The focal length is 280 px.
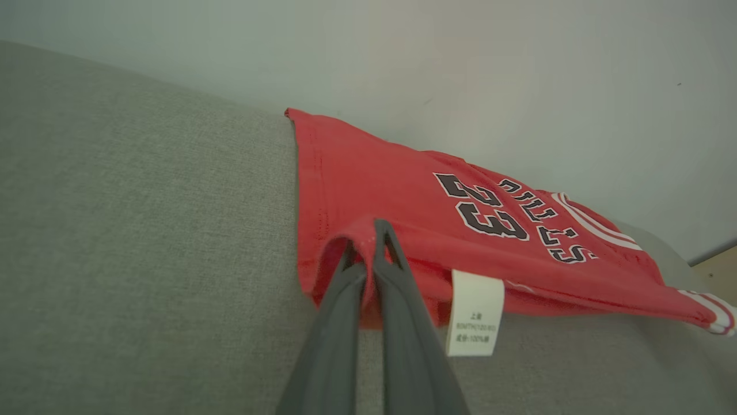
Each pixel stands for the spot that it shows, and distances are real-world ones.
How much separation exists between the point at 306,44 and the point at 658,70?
0.515m

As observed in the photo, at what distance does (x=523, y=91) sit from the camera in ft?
1.352

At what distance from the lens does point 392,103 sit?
41.3 cm

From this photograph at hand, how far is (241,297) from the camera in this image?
128 mm

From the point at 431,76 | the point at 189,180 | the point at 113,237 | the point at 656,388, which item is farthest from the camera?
the point at 431,76

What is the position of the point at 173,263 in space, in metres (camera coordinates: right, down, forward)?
(-0.088, 0.030, 0.127)

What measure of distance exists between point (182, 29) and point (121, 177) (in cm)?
26.8

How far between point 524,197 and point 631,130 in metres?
0.381

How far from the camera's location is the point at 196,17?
0.311m

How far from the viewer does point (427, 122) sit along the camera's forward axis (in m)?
0.443

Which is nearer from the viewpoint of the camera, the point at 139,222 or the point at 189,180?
the point at 139,222

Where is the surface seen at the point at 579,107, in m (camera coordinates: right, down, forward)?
(0.340, -0.145, 0.437)

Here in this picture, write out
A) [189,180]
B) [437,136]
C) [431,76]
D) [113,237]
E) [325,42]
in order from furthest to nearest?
[437,136] → [431,76] → [325,42] → [189,180] → [113,237]

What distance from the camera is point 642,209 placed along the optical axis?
667mm

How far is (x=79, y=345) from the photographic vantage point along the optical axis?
0.097m

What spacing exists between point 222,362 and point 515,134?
0.505 m

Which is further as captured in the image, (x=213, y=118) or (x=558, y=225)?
(x=558, y=225)

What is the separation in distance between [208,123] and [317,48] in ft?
0.671

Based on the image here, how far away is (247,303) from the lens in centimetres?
12.7

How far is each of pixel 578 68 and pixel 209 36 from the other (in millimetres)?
494

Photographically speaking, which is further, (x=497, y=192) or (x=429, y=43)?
(x=429, y=43)

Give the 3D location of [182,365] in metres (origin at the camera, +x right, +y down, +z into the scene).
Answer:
(-0.070, 0.064, 0.104)

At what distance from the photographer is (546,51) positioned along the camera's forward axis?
1.207 ft
